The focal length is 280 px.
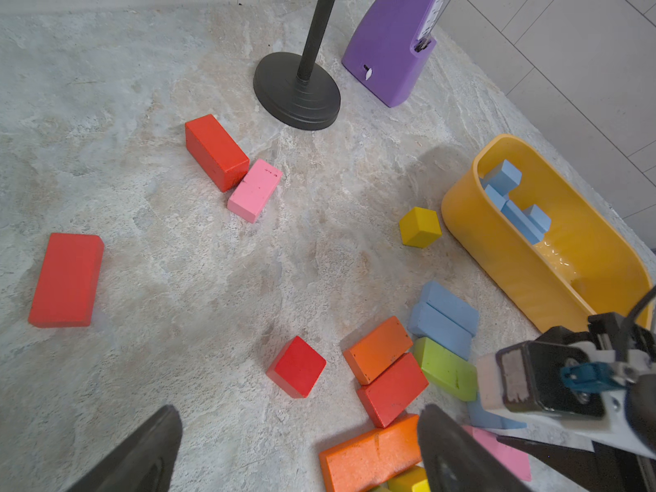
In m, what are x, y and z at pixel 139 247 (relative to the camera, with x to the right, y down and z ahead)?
(-0.148, 0.001, 0.203)

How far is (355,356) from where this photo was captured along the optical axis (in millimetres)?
221

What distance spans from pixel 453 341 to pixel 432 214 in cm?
12.1

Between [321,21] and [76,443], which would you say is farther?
[321,21]

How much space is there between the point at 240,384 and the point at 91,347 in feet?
0.330

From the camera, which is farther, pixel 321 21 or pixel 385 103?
pixel 385 103

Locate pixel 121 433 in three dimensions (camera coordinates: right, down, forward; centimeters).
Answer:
(-12.7, 10.8, 15.5)

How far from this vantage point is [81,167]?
0.210 m

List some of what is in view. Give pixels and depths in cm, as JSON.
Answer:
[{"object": "table", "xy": [46, 127], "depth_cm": 21.2}, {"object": "yellow tub", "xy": [515, 263], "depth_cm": 30.7}]

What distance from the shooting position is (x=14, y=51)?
22.8 cm

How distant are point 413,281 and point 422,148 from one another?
0.647ft

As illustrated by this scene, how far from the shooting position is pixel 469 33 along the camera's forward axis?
58.7 cm

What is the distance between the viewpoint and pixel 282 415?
7.67 inches

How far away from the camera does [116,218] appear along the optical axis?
0.205m

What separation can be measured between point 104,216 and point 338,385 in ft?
0.735

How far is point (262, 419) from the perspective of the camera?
0.189 meters

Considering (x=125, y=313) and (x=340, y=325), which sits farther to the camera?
(x=340, y=325)

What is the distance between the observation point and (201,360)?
7.42 inches
